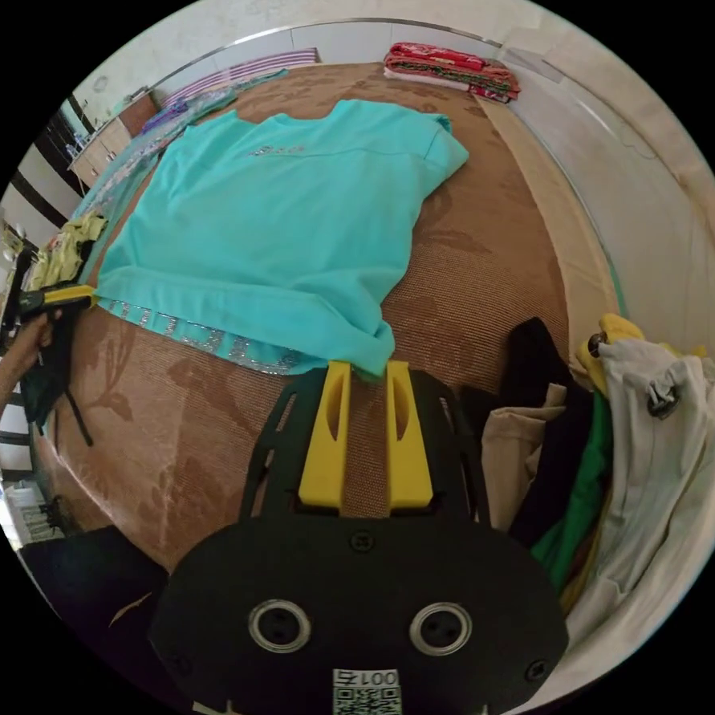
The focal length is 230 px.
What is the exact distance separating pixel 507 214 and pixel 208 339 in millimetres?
413

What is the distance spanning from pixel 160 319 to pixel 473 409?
0.363 m

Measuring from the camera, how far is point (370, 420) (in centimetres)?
18.6

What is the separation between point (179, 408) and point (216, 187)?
32.3 centimetres

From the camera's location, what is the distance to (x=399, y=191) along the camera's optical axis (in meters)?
0.225

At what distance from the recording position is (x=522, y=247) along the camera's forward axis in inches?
8.84

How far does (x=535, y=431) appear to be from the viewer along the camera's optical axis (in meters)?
0.146

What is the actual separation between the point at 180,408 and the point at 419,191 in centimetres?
37.3

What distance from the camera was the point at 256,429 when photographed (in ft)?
0.621

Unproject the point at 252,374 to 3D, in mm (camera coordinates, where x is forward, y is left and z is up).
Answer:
(204, 101, -16)

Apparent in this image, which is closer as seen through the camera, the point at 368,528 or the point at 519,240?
the point at 368,528

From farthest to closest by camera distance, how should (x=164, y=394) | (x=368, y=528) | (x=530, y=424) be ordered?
(x=164, y=394) > (x=530, y=424) > (x=368, y=528)

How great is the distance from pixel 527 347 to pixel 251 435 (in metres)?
0.271

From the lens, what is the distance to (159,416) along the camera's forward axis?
0.196 meters

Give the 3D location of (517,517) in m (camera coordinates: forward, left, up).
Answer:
(0.122, -0.126, -0.124)

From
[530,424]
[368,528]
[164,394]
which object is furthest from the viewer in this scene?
[164,394]

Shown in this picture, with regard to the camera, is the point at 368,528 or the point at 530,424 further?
the point at 530,424

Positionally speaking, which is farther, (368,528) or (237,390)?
(237,390)

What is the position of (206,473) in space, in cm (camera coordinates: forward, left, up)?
(17.9, 15.2, -11.4)

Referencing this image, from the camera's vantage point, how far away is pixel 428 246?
0.743ft

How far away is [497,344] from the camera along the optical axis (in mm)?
196

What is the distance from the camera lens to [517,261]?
0.720ft

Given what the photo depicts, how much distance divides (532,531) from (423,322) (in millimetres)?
205
